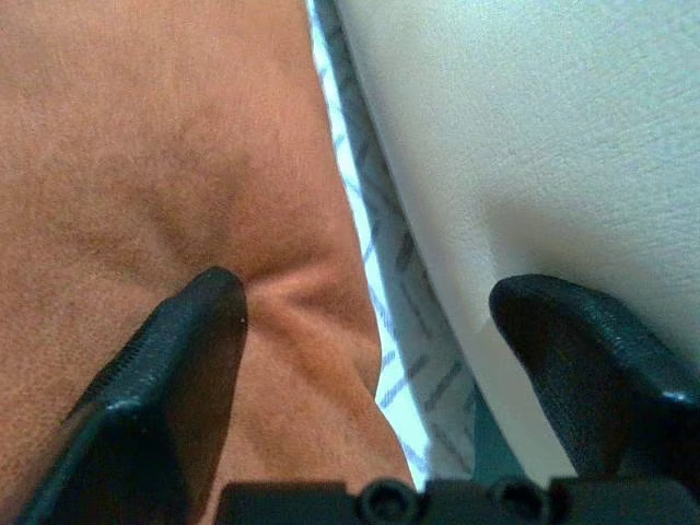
For the log: distance between the spot at pixel (117, 67) and the spot at pixel (632, 270)? Use centimeters. A rough figure will do. Answer: 12
What's farther from the viewpoint: the spot at pixel (630, 350) or the spot at pixel (291, 474)? Answer: spot at pixel (291, 474)
how far away is the spot at pixel (574, 433) from the camera in this shot
Use centimeters. A rough figure will do. Answer: 8
What's the depth of the spot at pixel (117, 67) in this frame? Use centimeters. A rough figure will do. Answer: 11
Estimate depth: the spot at pixel (632, 270). Use centimeters. A rough figure will do. Answer: 8
depth from camera for the spot at pixel (566, 146)
Use centimeters. A rough figure will do. Answer: 9
depth of the spot at pixel (223, 242)
Use centimeters. A rough figure will do. Answer: 11
